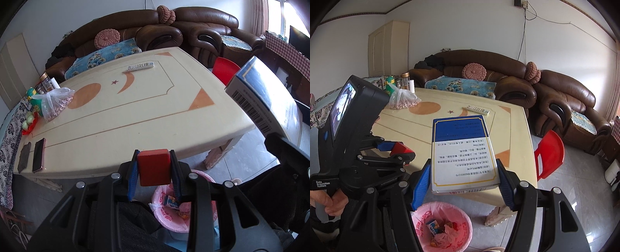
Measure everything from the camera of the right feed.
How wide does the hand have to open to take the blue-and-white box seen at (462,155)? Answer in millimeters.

~60 mm

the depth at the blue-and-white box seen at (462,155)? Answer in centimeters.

~11.1 cm

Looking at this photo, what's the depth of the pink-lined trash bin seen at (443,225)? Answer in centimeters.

~51.8 cm

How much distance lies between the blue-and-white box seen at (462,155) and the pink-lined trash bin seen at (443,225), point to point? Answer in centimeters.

~66.7 cm

